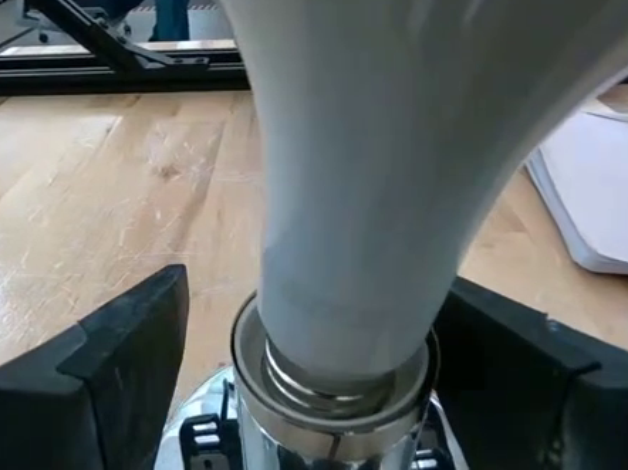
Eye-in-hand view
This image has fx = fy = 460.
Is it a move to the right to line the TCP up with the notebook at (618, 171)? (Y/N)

Y

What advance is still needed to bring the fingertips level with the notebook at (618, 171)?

approx. 6.9 inches

